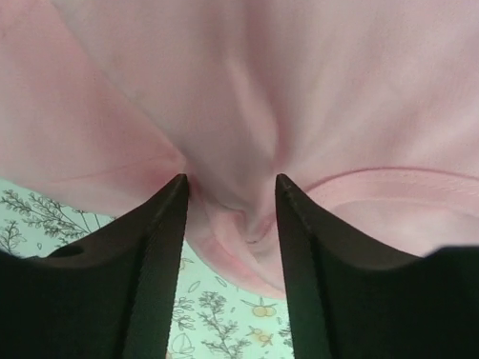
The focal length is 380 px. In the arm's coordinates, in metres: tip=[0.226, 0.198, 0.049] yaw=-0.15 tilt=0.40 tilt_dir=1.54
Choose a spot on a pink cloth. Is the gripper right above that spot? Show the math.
Pink cloth: pixel (344, 47)
Where the gripper would land: (234, 148)
Gap right in the image ≈ 0.046 m
Gap up in the image ≈ 0.046 m
Image right, in the arm's axes = (cos(yaw), sin(yaw)) = (cos(-0.15), sin(-0.15)) = (0.989, -0.149)
Image up, in the arm's axes = (-sin(yaw), cos(yaw)) = (0.149, 0.989)
Move = gap right × image right + gap up × image up = 0.046 × (0.989, -0.149) + 0.046 × (0.149, 0.989) = (0.052, 0.039) m
New position = tip + move = (0.226, 0.198) + (0.052, 0.039) = (0.278, 0.237) m
Length of the move = √(0.052² + 0.039²) = 0.065 m
Lined up (within 0.02 m)? 0.065 ≥ 0.02, so no
